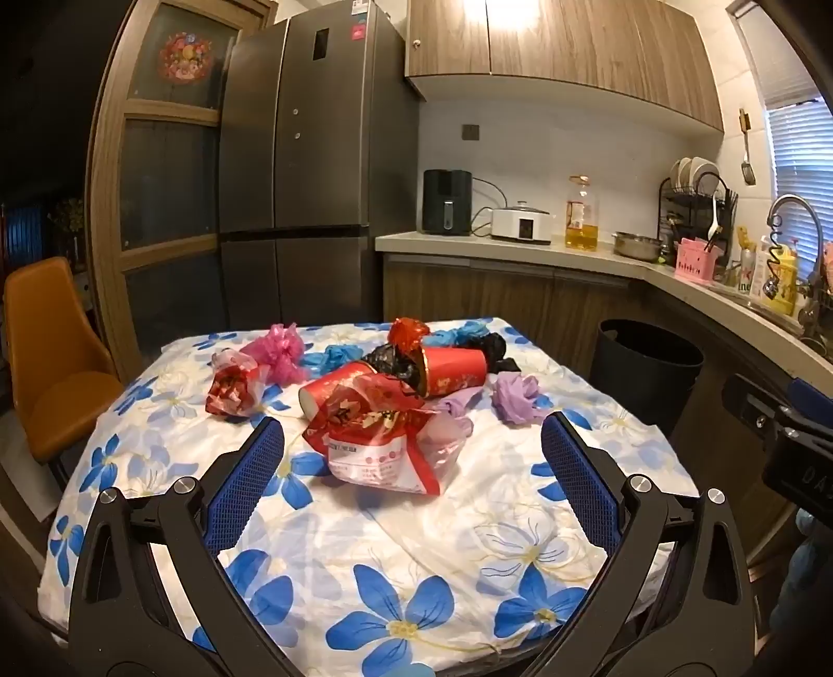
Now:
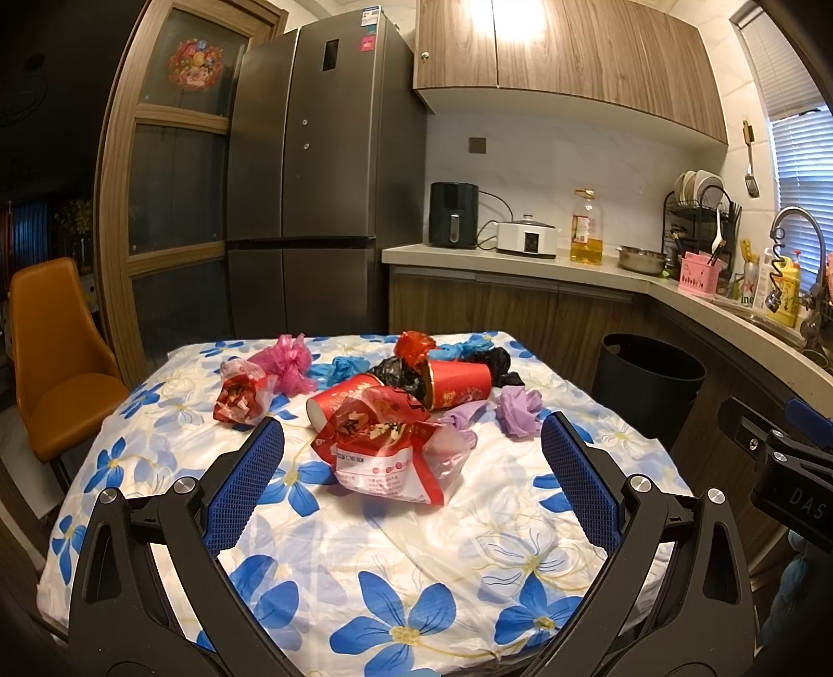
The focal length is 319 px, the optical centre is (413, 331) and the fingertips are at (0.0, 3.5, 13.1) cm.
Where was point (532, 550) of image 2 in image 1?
[531, 540]
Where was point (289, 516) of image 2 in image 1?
[282, 509]
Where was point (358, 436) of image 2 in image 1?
[350, 425]
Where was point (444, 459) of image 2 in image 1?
[439, 447]
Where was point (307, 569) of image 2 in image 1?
[302, 564]
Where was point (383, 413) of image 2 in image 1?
[376, 401]
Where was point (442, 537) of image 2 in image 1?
[438, 528]
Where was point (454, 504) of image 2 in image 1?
[450, 494]
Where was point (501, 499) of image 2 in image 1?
[499, 488]
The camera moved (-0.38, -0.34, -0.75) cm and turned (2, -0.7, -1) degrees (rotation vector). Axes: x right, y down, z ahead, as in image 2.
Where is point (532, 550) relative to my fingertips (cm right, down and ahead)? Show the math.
Match in image 1: (531, 540)
Lens distortion: too large to triangulate
Depth ≈ 22.5 cm
Right of the camera ≈ 10.9 cm
Down from the camera ≈ 20.0 cm
From the fingertips = (right, down, depth) - fingertips = (10.9, 20.0, 22.5) - (0.0, 3.5, 13.1) = (10.9, 16.5, 9.4) cm
Would closing now pinch that exact spot? no
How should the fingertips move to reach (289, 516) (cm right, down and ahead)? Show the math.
Match in image 1: (282, 509)
Lens distortion: too large to triangulate
Depth ≈ 23.0 cm
Right of the camera ≈ -10.9 cm
Down from the camera ≈ 16.3 cm
From the fingertips = (right, down, depth) - fingertips = (-10.9, 16.3, 23.0) - (0.0, 3.5, 13.1) = (-10.9, 12.8, 9.9) cm
Would closing now pinch that exact spot? no
